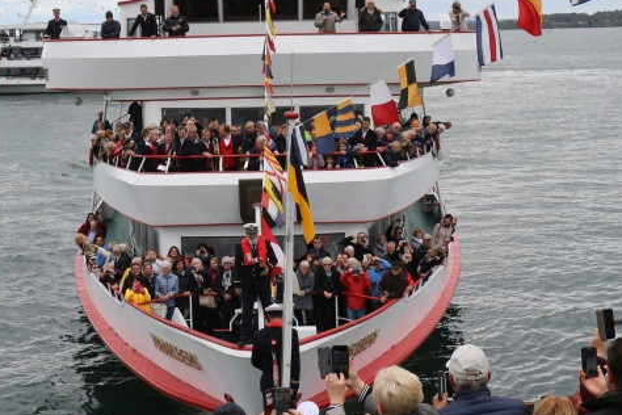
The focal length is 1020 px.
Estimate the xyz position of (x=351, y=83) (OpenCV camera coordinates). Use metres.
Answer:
(0.67, -2.11, 17.60)

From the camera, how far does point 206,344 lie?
1319 cm

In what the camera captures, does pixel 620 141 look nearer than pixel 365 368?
No

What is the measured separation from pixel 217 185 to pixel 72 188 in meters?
28.3

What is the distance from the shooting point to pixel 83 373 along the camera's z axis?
59.7ft

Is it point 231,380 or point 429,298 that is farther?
point 429,298

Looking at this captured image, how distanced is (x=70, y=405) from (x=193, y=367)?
3869 mm

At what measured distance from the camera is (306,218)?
38.4ft

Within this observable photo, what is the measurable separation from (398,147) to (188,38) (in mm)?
3983

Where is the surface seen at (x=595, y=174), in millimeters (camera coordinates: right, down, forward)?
(11791, -1380, 43773)

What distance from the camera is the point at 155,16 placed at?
744 inches

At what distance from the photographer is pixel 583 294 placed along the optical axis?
2437cm

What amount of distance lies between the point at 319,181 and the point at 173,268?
8.41ft

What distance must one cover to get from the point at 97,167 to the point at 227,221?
4.28 metres

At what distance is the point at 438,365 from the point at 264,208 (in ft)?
19.3

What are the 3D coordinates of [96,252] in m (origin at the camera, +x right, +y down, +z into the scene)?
(-4.01, 0.84, 18.88)

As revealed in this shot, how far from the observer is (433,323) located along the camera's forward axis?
17.9 metres

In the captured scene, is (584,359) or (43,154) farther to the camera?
(43,154)

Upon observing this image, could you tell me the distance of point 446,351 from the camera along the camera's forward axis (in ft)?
63.8

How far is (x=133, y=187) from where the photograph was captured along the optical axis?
15765mm

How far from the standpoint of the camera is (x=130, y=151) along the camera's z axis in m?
16.6

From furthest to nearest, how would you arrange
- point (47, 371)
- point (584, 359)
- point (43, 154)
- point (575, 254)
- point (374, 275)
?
point (43, 154) > point (575, 254) > point (47, 371) > point (374, 275) > point (584, 359)

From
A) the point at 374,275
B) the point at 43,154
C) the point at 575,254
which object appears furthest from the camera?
the point at 43,154
